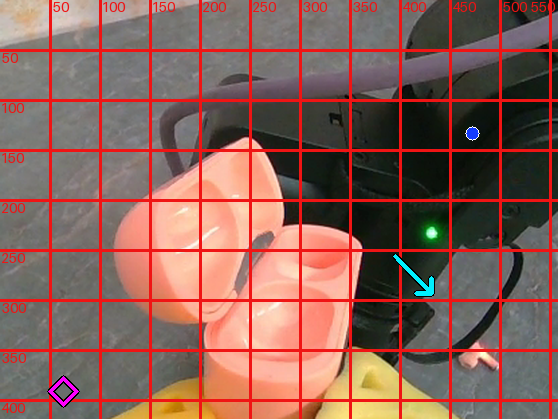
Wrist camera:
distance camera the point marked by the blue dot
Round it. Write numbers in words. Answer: Seventeen centimetres.
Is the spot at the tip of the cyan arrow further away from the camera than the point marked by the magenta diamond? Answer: Yes.
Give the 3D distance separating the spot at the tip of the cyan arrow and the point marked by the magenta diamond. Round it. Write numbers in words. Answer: Twenty-nine centimetres.
